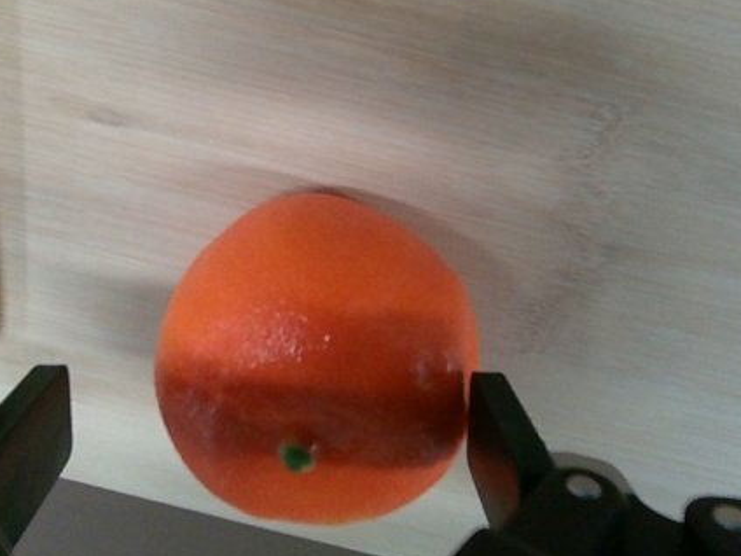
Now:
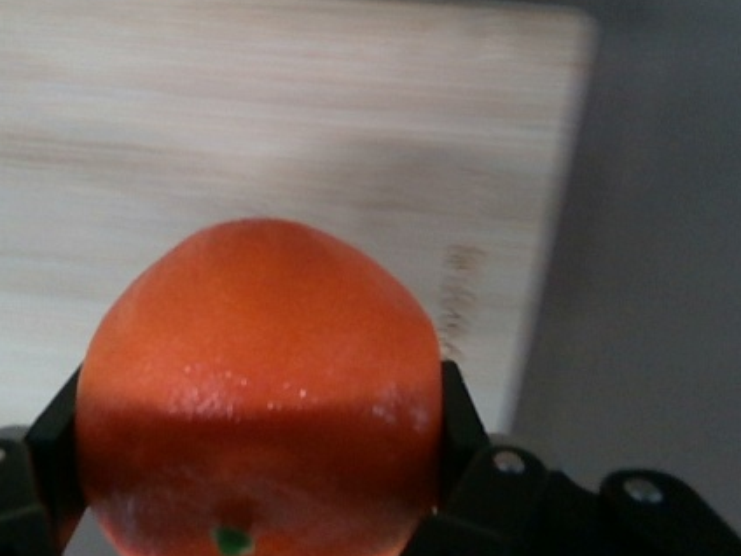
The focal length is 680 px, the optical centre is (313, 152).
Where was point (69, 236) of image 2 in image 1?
[301, 121]
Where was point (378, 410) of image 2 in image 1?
moved
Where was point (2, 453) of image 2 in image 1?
on the gripper
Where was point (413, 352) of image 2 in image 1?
moved
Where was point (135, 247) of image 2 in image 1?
[399, 151]
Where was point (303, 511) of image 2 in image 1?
moved
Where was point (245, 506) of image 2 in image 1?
moved
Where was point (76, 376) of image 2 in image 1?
on the gripper
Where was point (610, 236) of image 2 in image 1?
out of view
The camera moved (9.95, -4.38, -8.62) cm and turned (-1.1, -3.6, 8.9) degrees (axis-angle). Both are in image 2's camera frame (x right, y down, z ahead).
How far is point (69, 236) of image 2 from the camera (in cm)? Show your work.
Same point in image 1: (301, 121)
Lens distortion: small
Without the rotation = (301, 121) rotated by (1.1, 3.6, -8.9) degrees = (338, 107)
Shift in x = 338 − 69 = 269 px
Pixels from centre = 338 − 313 = 25 px
Depth = (focal length × move right − pixels from centre × move ahead) / shift = (680 × 9.95 − 25 × (-8.62)) / 269 = (6766 − (-215.5)) / 269 = 6981.5 / 269 = 26.0 cm
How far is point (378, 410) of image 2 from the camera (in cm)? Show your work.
Same point in image 1: it moved, so can't triangulate
Depth by eye ≈ 12.1 cm
